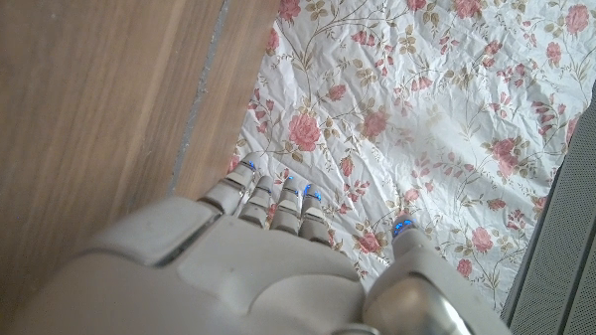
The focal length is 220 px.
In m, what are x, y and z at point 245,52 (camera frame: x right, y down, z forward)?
(-0.087, -0.178, 0.387)

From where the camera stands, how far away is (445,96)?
0.549m

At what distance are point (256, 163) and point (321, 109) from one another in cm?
19.6

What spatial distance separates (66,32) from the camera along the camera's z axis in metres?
0.113

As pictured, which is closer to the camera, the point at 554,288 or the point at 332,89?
the point at 332,89

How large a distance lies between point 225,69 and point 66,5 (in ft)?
0.725

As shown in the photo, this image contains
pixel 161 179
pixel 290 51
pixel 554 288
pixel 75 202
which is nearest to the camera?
pixel 75 202

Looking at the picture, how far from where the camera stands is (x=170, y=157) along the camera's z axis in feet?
0.804

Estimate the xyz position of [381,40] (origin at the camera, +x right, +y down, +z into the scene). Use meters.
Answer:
(0.197, -0.273, 0.529)

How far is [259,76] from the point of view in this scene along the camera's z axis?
0.527 meters

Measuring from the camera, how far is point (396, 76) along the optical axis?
0.537 metres

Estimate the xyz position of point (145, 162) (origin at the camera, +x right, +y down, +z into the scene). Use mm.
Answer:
(-136, -4, 204)

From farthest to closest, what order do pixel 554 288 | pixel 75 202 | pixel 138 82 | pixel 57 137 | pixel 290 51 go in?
pixel 554 288 → pixel 290 51 → pixel 138 82 → pixel 75 202 → pixel 57 137

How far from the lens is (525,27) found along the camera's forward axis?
0.540 m

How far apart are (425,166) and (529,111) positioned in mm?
286

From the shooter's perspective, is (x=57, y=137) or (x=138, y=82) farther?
(x=138, y=82)

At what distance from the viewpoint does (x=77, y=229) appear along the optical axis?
151 millimetres

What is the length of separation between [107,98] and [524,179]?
0.848m

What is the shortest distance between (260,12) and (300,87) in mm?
171

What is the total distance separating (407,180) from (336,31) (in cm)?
37.5

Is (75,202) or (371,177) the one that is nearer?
(75,202)

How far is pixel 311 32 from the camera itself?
529mm

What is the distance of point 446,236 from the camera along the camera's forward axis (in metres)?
0.562
